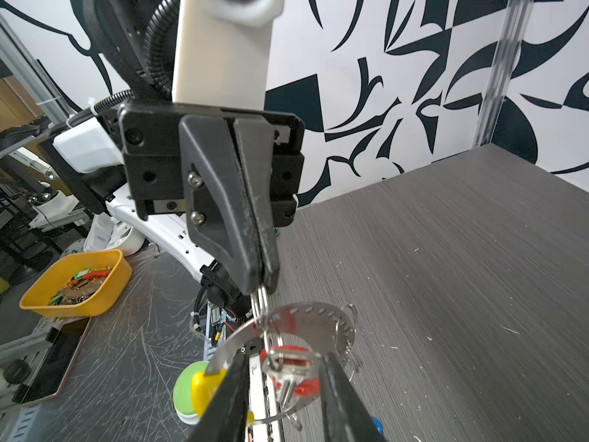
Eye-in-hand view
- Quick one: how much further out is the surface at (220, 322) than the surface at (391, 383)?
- about 10.3 centimeters
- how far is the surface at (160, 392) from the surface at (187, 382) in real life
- about 8.0 centimeters
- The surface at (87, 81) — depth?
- about 49.5 centimeters
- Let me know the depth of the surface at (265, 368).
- about 9.5 centimeters
